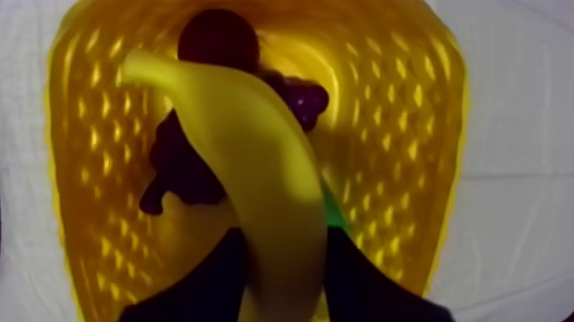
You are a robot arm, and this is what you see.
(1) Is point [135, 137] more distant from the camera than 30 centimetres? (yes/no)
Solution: No.
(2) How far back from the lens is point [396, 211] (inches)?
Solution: The depth is 7.5 inches.
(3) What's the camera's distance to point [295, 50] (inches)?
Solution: Looks like 8.2 inches.
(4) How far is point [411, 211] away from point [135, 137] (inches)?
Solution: Around 6.2 inches, point to point.
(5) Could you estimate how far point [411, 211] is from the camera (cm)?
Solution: Somewhere near 17.8 centimetres.
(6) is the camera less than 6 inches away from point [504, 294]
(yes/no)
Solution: No.
